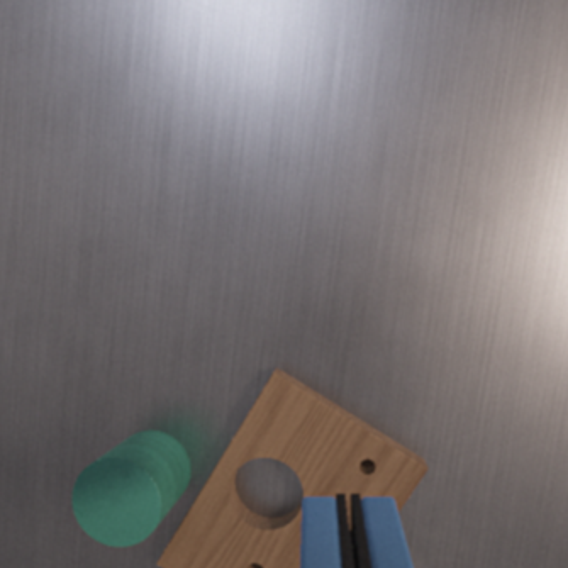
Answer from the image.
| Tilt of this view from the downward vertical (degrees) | 8 |
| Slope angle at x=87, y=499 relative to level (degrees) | 0 |
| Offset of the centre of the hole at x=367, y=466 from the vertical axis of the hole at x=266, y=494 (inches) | 1.5 |
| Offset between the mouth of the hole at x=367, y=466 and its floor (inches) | 0.3 |
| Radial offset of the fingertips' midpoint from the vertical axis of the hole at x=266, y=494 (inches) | 1.9 |
